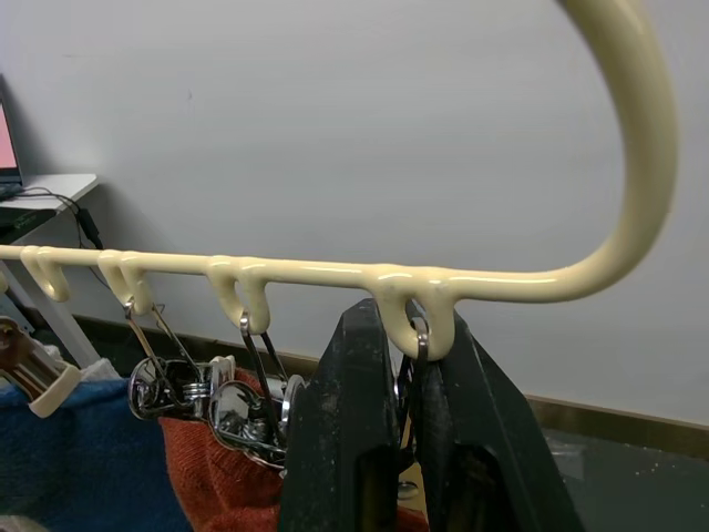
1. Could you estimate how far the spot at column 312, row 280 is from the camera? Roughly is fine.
0.08 meters
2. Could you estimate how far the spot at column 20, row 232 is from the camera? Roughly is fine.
0.79 meters
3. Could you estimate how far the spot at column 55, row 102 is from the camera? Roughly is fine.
0.83 meters
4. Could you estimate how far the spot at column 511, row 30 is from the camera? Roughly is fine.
0.53 meters
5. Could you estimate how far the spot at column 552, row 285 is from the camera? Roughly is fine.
0.07 meters
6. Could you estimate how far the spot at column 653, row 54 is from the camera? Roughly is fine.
0.05 meters
